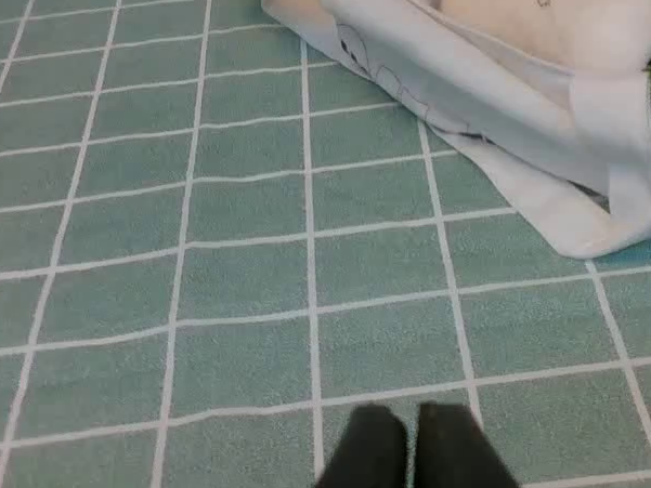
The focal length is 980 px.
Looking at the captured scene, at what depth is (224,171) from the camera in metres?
0.39

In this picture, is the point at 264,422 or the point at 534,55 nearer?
the point at 264,422

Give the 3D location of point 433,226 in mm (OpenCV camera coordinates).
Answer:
(39, -6, 351)

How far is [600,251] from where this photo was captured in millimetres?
323

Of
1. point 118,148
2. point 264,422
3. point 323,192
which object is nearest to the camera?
point 264,422

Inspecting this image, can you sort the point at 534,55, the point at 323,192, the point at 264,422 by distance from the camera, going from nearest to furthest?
the point at 264,422, the point at 534,55, the point at 323,192

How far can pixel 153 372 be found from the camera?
12.51 inches

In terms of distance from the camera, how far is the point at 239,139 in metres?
0.41

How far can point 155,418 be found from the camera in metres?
0.30

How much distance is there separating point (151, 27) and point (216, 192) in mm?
141

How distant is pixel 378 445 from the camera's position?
0.10m

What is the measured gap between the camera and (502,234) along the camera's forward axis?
0.34 meters

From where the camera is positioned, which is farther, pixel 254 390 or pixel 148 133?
pixel 148 133

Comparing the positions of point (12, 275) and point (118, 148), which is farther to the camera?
point (118, 148)

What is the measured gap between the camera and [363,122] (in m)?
0.40

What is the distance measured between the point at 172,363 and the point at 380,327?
68 millimetres

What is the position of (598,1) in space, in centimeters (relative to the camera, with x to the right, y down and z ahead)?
(9.3, -8.3, 32.7)

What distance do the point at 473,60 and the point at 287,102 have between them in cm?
11.5

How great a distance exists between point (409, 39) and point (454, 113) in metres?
0.04

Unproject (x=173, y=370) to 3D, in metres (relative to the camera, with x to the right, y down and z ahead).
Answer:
(-0.048, 0.041, 0.317)

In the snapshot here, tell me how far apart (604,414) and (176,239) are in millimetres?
168

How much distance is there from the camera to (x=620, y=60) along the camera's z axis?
1.041 feet

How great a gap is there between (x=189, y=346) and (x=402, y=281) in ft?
0.24
